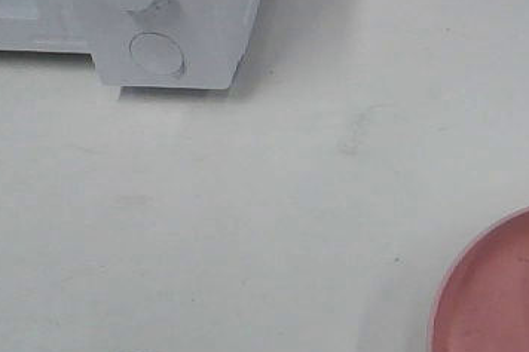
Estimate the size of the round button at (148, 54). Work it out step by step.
Real size ≈ 3.4 cm
Edge pixels: (131, 54), (182, 54)
Size in pixels = 182 - 131 = 51 px
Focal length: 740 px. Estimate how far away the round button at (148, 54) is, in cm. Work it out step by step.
Depth = focal length × real size / size in pixels = 740 × 3.4 / 51 = 49.3 cm
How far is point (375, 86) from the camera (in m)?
0.55
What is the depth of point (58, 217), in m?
0.47
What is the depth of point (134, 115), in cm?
52.9
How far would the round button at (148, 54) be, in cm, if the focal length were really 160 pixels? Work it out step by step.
Depth = focal length × real size / size in pixels = 160 × 3.4 / 51 = 10.7 cm
